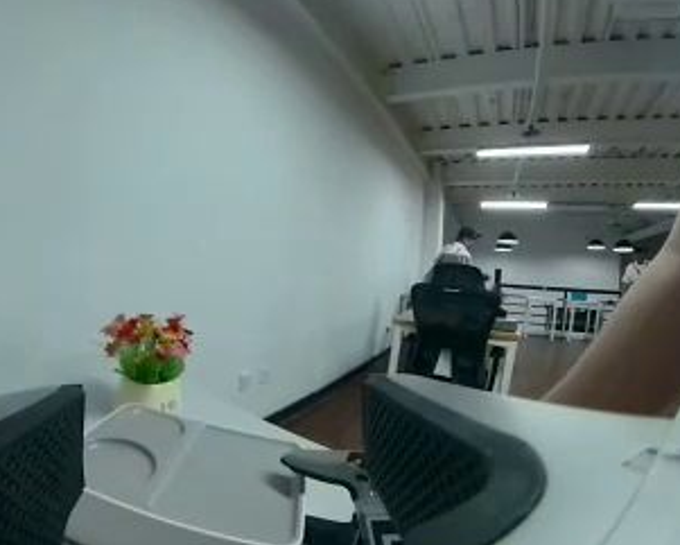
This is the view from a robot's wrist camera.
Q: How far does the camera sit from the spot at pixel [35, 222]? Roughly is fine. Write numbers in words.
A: Sixty-nine centimetres.
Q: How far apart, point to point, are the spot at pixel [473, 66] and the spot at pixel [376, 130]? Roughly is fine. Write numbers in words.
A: One hundred two centimetres.
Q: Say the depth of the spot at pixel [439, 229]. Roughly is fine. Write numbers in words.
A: Four hundred seventy-nine centimetres.
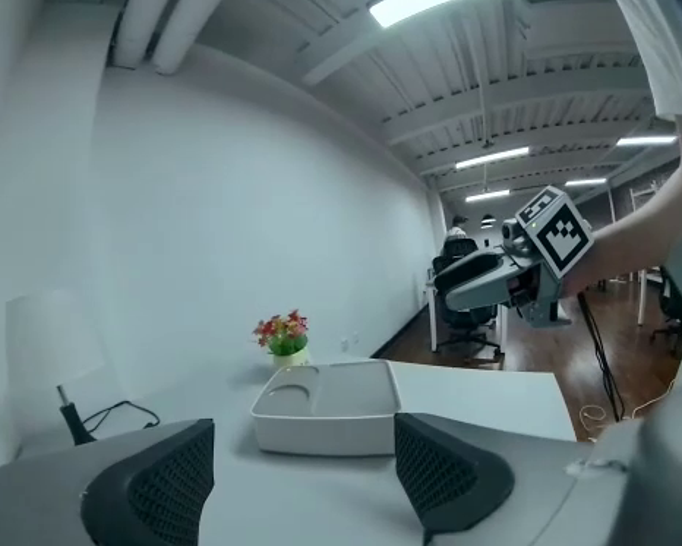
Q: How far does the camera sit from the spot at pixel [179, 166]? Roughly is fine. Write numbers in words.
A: Eighty-six centimetres.
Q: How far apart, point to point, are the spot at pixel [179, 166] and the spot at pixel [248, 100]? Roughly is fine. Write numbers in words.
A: Eighty centimetres.
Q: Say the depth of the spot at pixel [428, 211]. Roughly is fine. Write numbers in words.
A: Four hundred sixty centimetres.
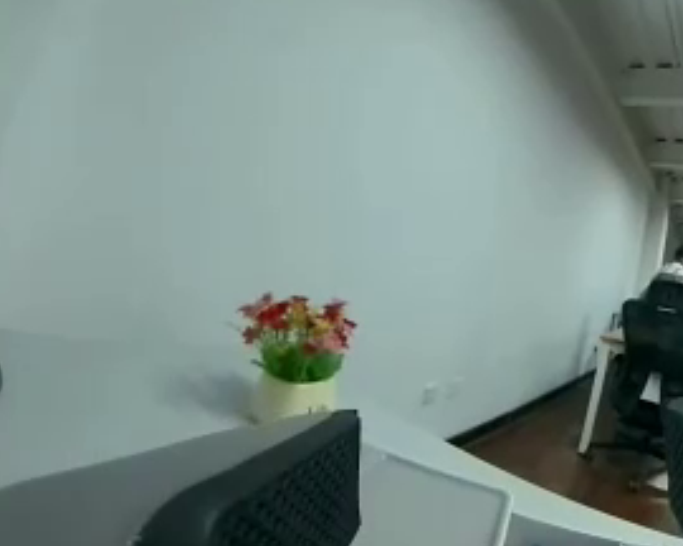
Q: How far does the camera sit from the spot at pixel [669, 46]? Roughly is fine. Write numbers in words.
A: One hundred seventy-four centimetres.
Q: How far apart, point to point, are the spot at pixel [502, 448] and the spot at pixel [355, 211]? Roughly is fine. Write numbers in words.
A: One hundred fifty-nine centimetres.
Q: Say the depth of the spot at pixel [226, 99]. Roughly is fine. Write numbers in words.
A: Ninety-eight centimetres.
